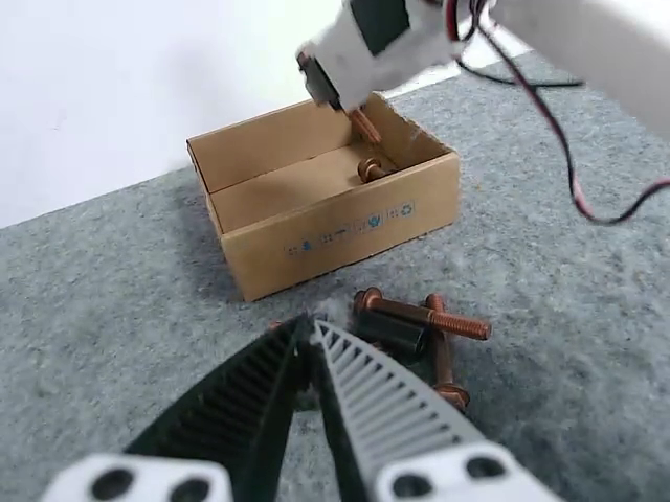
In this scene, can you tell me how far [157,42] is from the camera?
387mm

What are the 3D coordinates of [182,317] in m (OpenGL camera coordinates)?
(-0.095, -0.041, -0.295)

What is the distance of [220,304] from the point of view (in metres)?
0.296

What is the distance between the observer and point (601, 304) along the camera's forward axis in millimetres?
244

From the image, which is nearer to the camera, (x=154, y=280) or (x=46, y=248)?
(x=154, y=280)

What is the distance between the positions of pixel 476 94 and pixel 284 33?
0.189 metres

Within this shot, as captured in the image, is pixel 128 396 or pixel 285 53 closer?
pixel 128 396

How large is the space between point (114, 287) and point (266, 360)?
25.5 centimetres

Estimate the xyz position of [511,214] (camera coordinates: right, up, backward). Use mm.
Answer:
(116, 25, -311)

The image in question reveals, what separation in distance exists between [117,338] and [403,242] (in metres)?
0.189

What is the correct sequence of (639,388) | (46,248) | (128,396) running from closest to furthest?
(639,388) → (128,396) → (46,248)

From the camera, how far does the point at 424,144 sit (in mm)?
322

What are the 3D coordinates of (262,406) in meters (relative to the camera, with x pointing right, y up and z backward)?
(-0.015, -0.032, -0.097)

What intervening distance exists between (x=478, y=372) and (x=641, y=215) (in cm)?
15.4

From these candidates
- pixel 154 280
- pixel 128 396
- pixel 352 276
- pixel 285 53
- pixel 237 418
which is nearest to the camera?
pixel 237 418

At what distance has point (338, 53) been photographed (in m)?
0.222

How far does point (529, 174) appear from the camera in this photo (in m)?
0.342

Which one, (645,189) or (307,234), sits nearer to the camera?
(307,234)

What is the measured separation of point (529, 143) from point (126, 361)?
326 mm

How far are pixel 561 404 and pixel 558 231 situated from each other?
12.1 cm

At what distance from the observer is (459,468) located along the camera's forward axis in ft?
0.244

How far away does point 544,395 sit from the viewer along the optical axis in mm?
212

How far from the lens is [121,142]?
421 mm
